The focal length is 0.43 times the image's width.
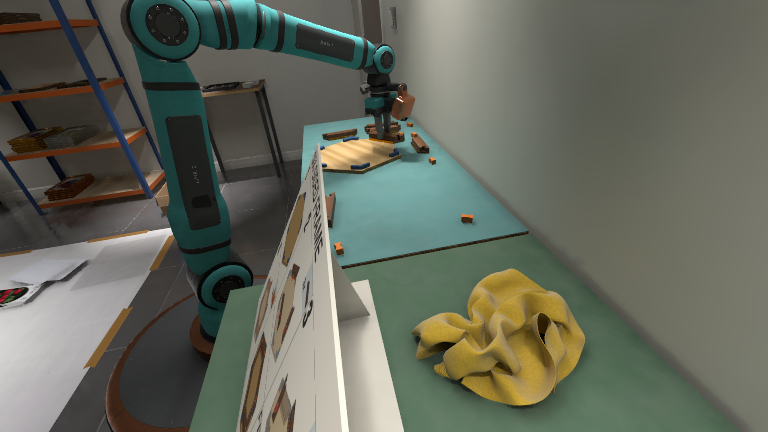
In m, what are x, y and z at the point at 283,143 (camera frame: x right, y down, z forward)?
(-1.013, -0.731, 3.423)

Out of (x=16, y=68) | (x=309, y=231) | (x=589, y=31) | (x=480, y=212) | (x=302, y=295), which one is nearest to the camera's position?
(x=302, y=295)

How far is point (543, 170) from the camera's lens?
64.2 centimetres

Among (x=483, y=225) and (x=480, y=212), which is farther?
(x=480, y=212)

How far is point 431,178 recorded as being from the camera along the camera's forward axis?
3.167 ft

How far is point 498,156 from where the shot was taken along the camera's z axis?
0.807 m

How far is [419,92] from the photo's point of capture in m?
1.366

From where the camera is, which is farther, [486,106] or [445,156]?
[445,156]

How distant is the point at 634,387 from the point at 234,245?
7.288ft

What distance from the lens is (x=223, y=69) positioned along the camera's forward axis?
300.9 centimetres

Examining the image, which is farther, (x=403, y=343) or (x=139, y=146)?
(x=139, y=146)

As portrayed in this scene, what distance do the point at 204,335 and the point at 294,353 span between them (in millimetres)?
847

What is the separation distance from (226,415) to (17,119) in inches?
157.11

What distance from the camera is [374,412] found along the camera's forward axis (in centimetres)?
40.8

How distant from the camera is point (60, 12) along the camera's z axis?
2271 mm

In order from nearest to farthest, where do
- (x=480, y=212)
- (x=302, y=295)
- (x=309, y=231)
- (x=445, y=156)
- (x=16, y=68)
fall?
1. (x=302, y=295)
2. (x=309, y=231)
3. (x=480, y=212)
4. (x=445, y=156)
5. (x=16, y=68)

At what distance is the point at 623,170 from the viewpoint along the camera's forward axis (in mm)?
464

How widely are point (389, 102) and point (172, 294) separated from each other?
5.343 ft

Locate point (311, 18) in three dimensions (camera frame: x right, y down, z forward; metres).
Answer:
(-0.629, -1.713, 2.946)

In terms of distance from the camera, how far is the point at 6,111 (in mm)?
2862

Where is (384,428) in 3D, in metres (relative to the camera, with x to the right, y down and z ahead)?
(0.001, 0.245, 0.391)

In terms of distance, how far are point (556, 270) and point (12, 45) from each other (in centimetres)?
407.8

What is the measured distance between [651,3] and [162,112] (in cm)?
80.9
